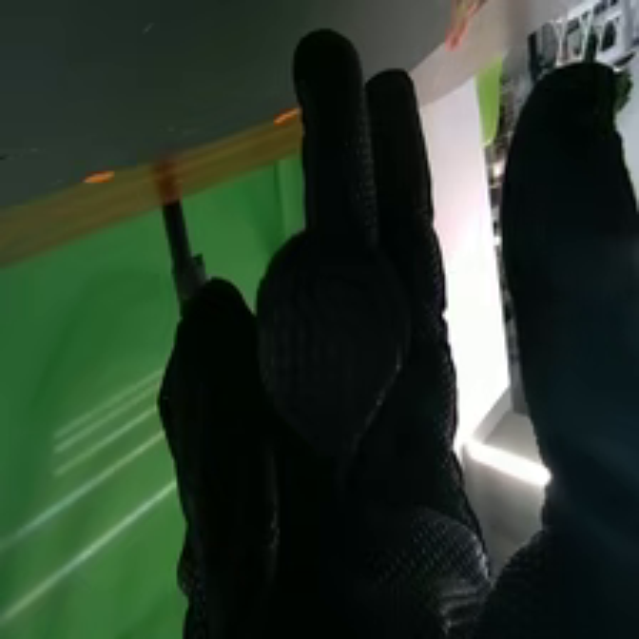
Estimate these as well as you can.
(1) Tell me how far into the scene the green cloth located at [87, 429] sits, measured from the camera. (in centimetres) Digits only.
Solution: 97.2
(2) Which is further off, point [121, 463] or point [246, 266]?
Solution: point [246, 266]
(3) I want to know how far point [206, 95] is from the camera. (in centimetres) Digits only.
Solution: 20.6
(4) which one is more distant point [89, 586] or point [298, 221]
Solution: point [298, 221]
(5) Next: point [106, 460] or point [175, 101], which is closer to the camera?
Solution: point [175, 101]
